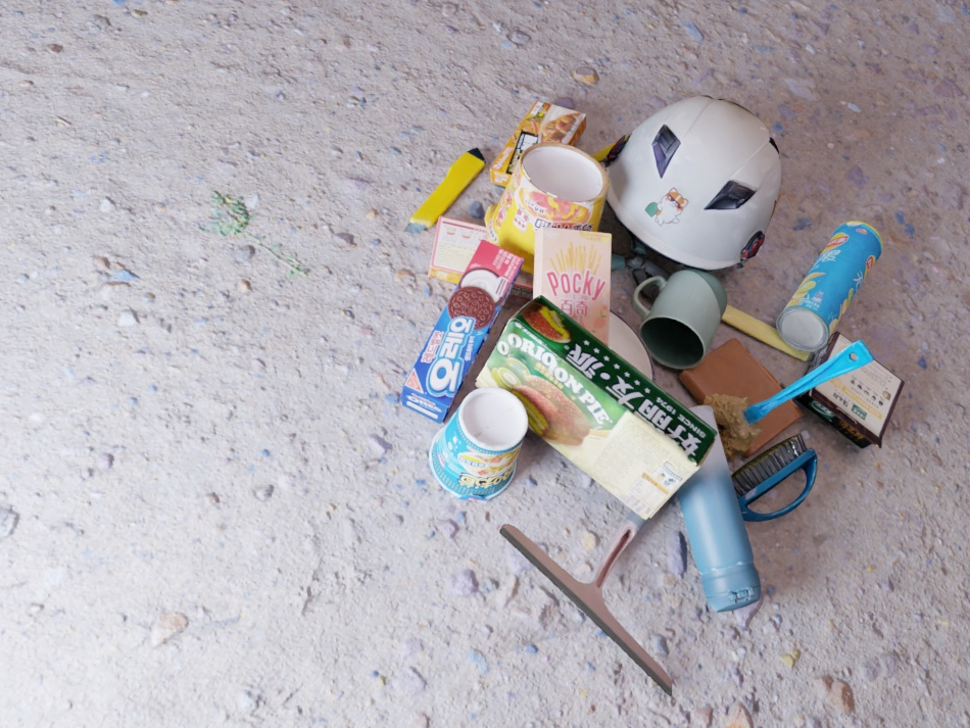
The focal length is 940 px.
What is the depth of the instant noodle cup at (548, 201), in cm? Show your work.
Edge pixels: (589, 155), (522, 269)
Physical span parallel to the image plane: about 15.7 cm
Span in the image = sqrt((589 - 522)^2 + (269 - 155)^2) = 132 px
Depth = focal length * physical span / span in the image = 940 * 15.7 / 132 = 111.8 cm
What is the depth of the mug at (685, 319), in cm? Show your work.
Edge pixels: (681, 269), (681, 370)
Physical span parallel to the image plane: about 12.3 cm
Span in the image = 370 - 269 = 101 px
Depth = focal length * physical span / span in the image = 940 * 12.3 / 101 = 114.5 cm
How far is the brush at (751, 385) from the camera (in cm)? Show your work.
Edge pixels: (705, 357), (773, 438)
Physical span parallel to the image plane: about 11.7 cm
Span in the image = sqrt((773 - 705)^2 + (438 - 357)^2) = 106 px
Depth = focal length * physical span / span in the image = 940 * 11.7 / 106 = 103.8 cm
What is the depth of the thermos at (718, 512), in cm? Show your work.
Edge pixels: (714, 438), (757, 600)
Physical span parallel to the image plane: about 18.3 cm
Span in the image = sqrt((757 - 714)^2 + (600 - 438)^2) = 168 px
Depth = focal length * physical span / span in the image = 940 * 18.3 / 168 = 102.4 cm
